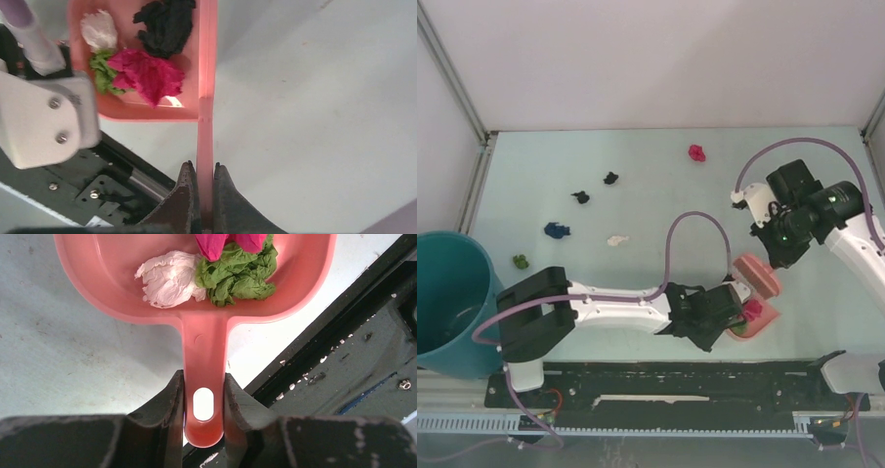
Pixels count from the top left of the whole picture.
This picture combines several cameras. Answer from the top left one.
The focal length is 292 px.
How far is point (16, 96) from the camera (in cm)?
13.7
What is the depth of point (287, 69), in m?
0.32
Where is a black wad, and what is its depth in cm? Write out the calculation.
Position in the image: (167, 17)
Endpoints: (152, 1), (185, 44)
Size in pixels = sqrt((185 - 152)^2 + (44 - 1)^2) = 54 px
Real size: about 4.8 cm
Depth = focal length * real size / size in pixels = 292 * 4.8 / 54 = 26.0 cm
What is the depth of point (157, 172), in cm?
38.4
